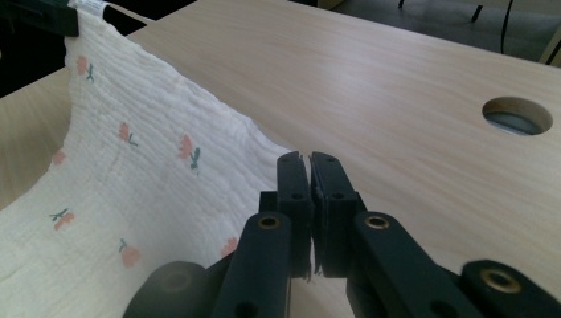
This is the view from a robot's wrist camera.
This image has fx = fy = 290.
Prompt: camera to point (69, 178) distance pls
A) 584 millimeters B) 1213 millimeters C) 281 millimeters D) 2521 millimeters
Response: C)

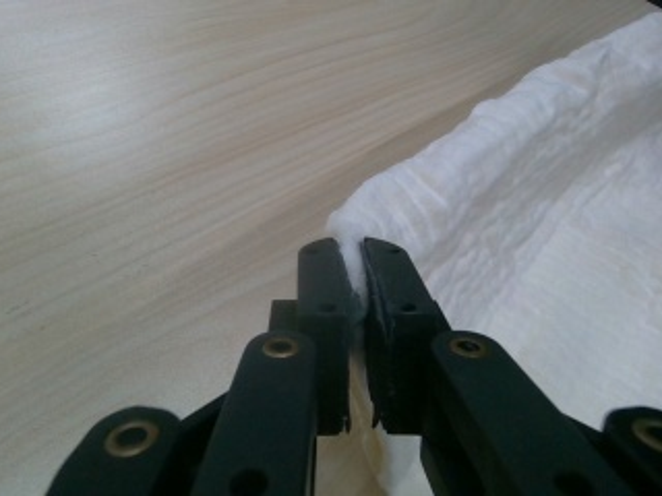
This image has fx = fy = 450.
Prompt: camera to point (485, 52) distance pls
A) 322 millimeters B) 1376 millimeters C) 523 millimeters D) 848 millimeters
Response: A)

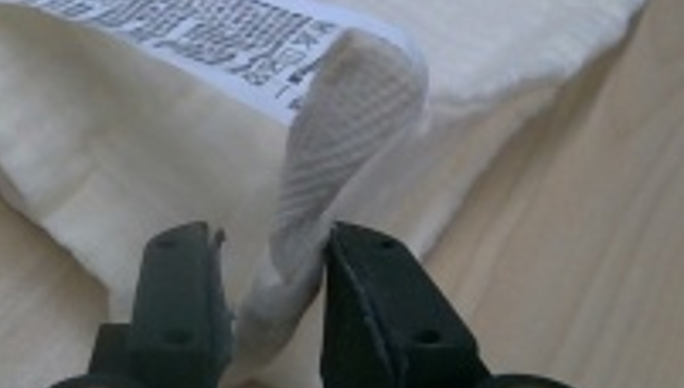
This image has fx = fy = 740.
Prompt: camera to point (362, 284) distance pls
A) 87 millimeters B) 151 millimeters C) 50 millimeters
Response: A)

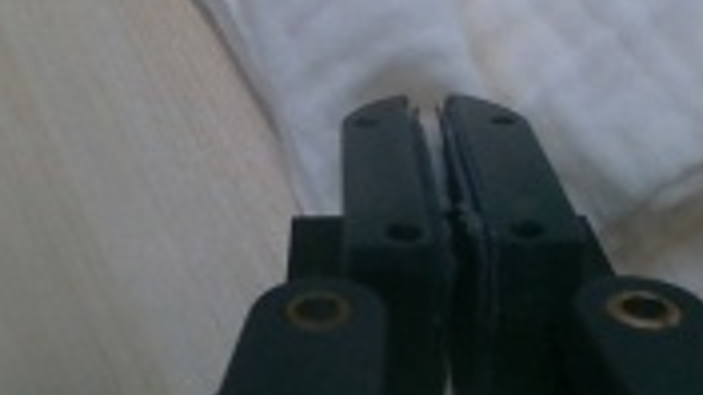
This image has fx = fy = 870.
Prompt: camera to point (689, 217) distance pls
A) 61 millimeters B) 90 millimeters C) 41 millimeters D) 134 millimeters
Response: B)

